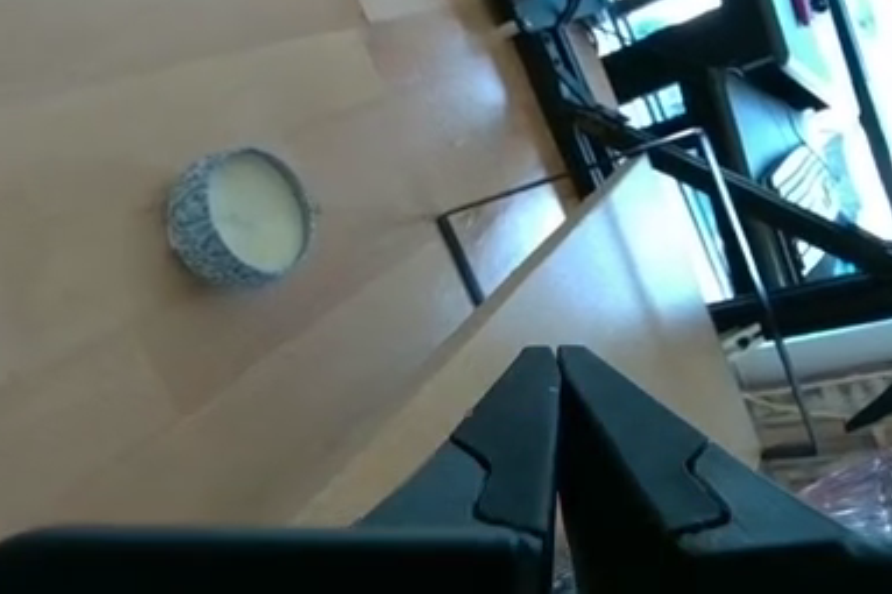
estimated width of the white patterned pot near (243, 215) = 0.07 metres
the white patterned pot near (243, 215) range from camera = 0.33 metres
